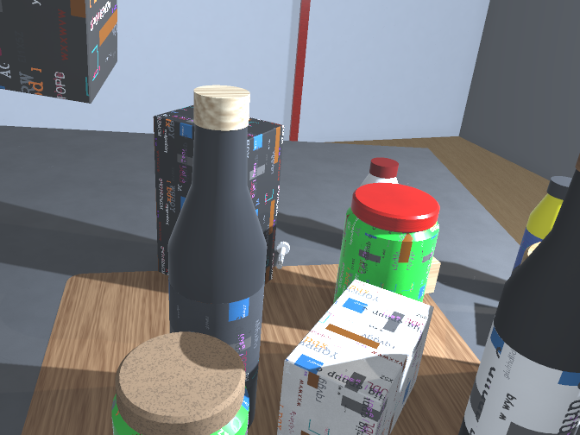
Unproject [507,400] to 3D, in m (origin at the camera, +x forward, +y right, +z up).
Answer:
(0.301, 0.122, -0.103)

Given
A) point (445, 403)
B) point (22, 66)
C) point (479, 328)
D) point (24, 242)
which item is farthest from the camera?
point (24, 242)

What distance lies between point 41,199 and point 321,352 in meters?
0.48

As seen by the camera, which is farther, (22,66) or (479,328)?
(479,328)

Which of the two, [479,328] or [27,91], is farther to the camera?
[479,328]

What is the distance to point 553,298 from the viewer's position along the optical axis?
0.894ft

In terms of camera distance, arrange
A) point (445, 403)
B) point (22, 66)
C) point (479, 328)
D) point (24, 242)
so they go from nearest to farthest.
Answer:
point (22, 66), point (445, 403), point (479, 328), point (24, 242)

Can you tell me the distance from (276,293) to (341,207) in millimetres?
233

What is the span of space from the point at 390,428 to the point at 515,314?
5.33 inches

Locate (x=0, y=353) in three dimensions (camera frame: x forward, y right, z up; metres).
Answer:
(0.415, -0.231, -0.108)

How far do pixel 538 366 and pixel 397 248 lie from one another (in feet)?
0.53

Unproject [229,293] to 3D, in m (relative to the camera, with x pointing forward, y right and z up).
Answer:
(0.304, -0.035, -0.044)

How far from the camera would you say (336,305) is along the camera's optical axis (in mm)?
385

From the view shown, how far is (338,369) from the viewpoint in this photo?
12.76 inches

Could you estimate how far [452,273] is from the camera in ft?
1.93

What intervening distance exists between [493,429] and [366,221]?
17.9cm

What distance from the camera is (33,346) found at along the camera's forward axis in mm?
425

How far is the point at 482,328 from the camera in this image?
50.2cm

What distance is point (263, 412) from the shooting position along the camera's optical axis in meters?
0.38

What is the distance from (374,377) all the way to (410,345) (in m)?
0.04

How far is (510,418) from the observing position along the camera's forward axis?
303 mm

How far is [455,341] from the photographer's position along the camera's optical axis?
0.48m
